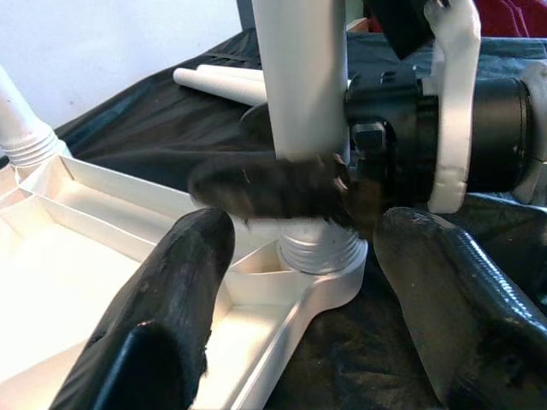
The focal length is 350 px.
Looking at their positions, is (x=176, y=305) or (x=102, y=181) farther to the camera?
(x=102, y=181)

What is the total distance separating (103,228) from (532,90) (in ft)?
0.818

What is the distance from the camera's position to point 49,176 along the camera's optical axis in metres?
0.294

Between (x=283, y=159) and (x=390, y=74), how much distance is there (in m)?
0.057

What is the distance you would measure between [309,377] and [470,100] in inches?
5.51

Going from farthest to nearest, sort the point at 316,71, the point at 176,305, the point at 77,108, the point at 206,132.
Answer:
the point at 77,108 > the point at 206,132 > the point at 316,71 > the point at 176,305

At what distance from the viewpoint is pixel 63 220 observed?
0.875 feet

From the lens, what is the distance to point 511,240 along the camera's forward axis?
203 mm

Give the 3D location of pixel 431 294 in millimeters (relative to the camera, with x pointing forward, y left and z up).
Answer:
(72, -32, -19)

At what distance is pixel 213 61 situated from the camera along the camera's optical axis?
1.805 feet

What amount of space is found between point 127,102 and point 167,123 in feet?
0.323

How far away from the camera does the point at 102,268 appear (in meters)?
0.231

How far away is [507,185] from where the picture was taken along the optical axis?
0.440ft

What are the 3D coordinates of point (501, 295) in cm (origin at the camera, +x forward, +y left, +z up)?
(5.9, -3.8, -1.6)

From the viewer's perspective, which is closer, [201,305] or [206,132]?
[201,305]

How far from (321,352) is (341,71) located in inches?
5.32

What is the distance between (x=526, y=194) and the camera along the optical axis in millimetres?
134

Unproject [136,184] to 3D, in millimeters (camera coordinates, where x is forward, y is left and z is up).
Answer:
(264, 108, 15)

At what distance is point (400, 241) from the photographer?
0.288ft

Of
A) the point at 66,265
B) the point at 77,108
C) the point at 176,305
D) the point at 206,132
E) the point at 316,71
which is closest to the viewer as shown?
the point at 176,305

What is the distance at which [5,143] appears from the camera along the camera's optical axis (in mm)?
290

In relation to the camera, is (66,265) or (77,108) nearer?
(66,265)

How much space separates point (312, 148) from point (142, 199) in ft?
0.541
